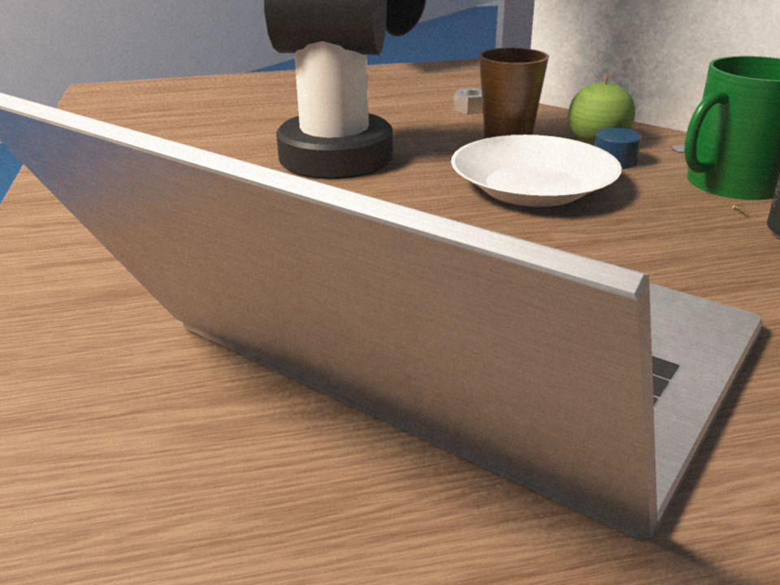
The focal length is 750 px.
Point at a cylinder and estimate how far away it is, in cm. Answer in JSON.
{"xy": [620, 145], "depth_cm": 72.7}
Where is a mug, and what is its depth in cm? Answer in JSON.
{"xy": [737, 129], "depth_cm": 64.9}
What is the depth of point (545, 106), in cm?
92.6
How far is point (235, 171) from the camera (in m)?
0.253
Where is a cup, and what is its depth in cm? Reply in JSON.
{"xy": [511, 89], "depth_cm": 75.6}
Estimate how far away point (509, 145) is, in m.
0.751
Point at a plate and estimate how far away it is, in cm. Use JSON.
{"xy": [535, 168], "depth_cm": 73.4}
